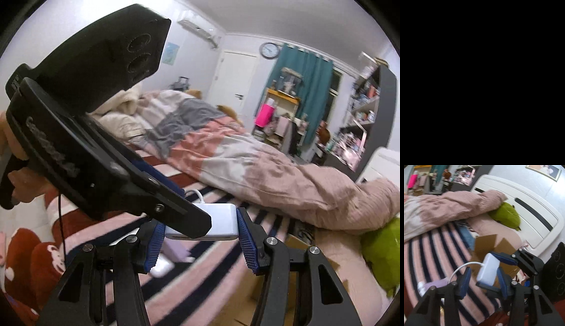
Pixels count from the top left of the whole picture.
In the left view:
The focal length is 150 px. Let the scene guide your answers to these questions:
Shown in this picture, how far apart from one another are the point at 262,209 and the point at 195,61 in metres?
3.012

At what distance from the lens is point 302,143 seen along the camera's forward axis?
2166 millimetres

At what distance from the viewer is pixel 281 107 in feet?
7.577

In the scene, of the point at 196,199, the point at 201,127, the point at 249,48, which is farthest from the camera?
the point at 249,48

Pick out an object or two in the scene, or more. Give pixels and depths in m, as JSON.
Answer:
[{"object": "white adapter", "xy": [222, 218], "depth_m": 0.112}]

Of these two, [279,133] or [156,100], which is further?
[279,133]

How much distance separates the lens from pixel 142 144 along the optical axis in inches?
25.52

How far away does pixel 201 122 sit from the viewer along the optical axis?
0.710m

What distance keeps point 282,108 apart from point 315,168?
7.794 ft

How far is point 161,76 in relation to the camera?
2.190 metres

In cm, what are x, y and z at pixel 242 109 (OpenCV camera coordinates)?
(86.9, -125.1, 286.7)

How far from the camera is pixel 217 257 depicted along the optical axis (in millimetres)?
316

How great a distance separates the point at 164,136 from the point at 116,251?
646 millimetres

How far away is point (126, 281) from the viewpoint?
0.158 feet

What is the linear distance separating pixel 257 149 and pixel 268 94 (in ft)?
7.672

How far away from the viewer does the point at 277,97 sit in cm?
226.7

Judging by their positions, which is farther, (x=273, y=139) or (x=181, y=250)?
(x=273, y=139)

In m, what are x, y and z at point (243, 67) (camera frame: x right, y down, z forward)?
(0.903, -2.156, 2.593)
